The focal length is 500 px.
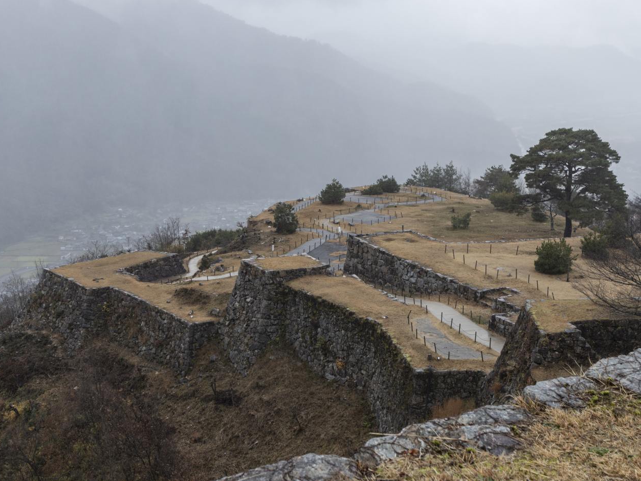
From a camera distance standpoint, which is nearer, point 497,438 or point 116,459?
point 497,438

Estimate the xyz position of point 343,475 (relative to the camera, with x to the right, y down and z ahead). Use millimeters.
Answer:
(248, 2530, 5517)

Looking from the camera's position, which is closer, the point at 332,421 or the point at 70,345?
the point at 332,421

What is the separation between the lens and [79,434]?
20662mm

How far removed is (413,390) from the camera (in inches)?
552

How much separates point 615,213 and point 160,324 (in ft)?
90.8

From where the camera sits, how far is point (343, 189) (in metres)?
53.7

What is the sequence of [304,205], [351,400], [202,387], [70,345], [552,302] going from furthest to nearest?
[304,205], [70,345], [202,387], [351,400], [552,302]

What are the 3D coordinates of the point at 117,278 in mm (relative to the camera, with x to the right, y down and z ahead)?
(-12053, 2265, 30058)

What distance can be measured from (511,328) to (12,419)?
22004 millimetres

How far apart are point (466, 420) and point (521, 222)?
36.3 meters

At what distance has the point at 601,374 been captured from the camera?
288 inches

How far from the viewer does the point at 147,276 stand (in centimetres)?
3406

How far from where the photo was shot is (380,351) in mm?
16182

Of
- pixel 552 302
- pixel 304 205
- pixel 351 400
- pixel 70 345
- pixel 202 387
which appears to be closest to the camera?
pixel 552 302

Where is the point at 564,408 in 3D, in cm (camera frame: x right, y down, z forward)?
(316, 218, 660)

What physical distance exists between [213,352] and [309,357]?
537 cm

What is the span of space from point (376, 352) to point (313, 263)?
733cm

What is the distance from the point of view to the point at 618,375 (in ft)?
23.7

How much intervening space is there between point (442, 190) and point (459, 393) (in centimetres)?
4810

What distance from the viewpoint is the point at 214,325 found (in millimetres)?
23140

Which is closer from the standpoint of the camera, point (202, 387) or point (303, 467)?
point (303, 467)

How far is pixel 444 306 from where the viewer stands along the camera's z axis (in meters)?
20.5
